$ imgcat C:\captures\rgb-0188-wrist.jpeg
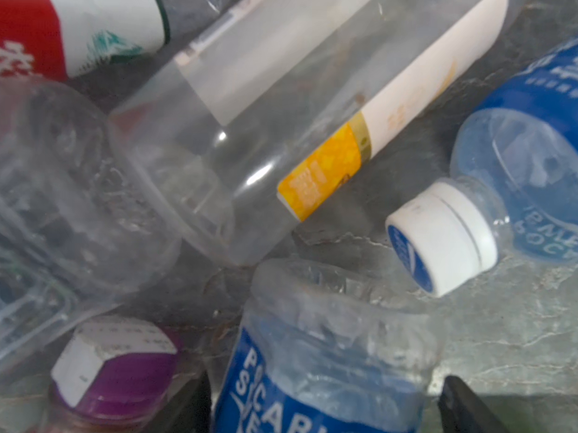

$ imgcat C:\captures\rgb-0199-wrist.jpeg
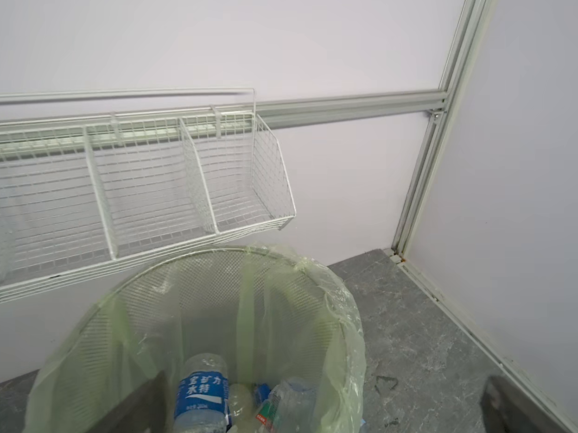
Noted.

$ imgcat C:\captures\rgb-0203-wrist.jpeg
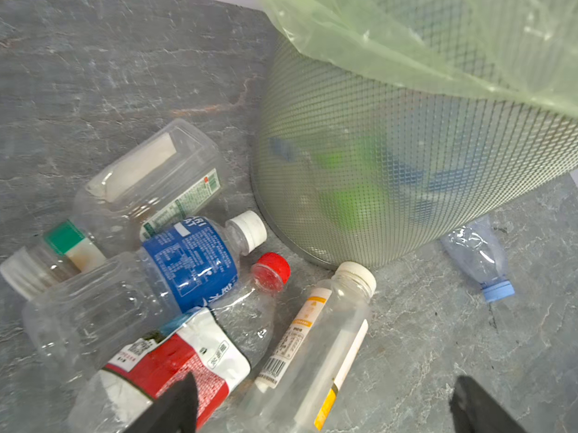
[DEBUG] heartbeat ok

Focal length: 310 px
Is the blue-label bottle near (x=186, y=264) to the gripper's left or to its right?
Left
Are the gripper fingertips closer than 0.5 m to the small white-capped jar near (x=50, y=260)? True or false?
True
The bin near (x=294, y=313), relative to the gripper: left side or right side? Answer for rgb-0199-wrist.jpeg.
Left
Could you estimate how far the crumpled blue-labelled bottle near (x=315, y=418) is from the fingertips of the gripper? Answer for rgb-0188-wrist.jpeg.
~0.026 m
